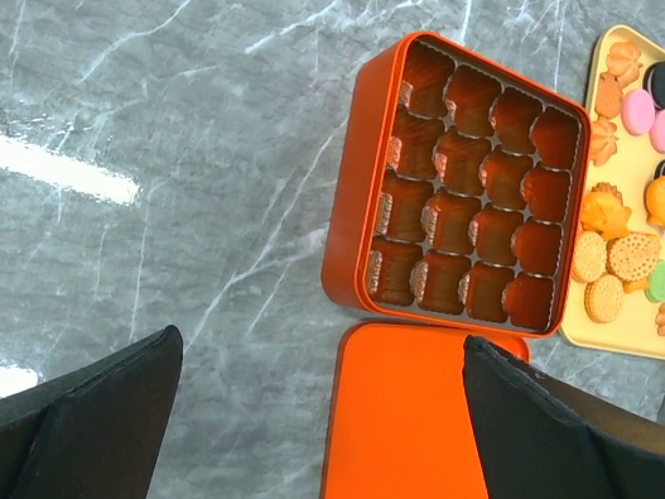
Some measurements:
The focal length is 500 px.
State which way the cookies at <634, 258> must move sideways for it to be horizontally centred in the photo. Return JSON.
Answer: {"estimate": "left"}
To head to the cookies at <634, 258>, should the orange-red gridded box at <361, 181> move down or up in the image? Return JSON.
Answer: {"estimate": "down"}
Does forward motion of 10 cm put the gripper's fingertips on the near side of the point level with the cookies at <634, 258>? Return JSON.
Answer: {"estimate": true}
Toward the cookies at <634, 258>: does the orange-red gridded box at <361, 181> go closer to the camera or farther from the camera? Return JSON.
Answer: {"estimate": "farther"}
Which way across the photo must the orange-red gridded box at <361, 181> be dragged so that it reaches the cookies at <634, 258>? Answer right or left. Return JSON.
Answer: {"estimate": "right"}
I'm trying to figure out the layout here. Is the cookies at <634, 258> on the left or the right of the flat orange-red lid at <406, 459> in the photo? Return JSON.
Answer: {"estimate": "right"}
